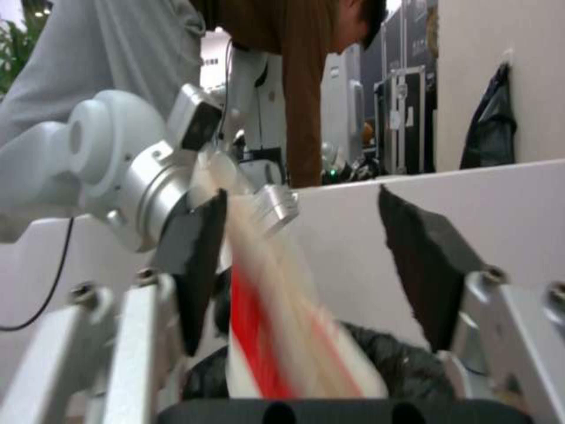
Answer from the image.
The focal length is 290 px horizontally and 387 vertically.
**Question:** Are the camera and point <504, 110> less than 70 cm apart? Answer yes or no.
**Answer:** No.

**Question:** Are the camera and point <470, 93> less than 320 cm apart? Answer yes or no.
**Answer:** Yes.

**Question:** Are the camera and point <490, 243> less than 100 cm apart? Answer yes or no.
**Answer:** Yes.

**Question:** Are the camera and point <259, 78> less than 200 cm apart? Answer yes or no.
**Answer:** Yes.

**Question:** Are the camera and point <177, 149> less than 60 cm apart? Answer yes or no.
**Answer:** Yes.

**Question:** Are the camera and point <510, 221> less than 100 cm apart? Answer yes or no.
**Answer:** Yes.

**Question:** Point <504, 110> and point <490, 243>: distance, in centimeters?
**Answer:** 73.2 cm.

